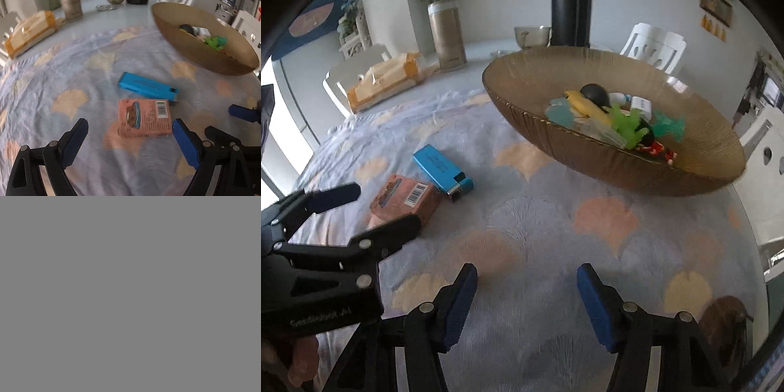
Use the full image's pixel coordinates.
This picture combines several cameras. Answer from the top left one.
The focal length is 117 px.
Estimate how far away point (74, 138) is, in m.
0.078
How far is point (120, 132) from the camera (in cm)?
11.2
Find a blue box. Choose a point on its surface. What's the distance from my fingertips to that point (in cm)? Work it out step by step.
Where the fingertips would meet: pixel (129, 118), depth ≈ 13.1 cm
Blue box: pixel (147, 87), depth ≈ 14.8 cm
Forward = object depth − fingertip depth = 14.8 − 13.1 = 1.7 cm
Right of the fingertips ≈ 2.4 cm
Down from the fingertips ≈ -3.5 cm
Straight-line distance = √(forward² + right² + down²) = √(1.7² + 2.4² + (-3.5)²) = 4.6 cm
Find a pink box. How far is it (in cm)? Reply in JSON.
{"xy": [143, 118], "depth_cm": 11.6}
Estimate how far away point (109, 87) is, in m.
0.162
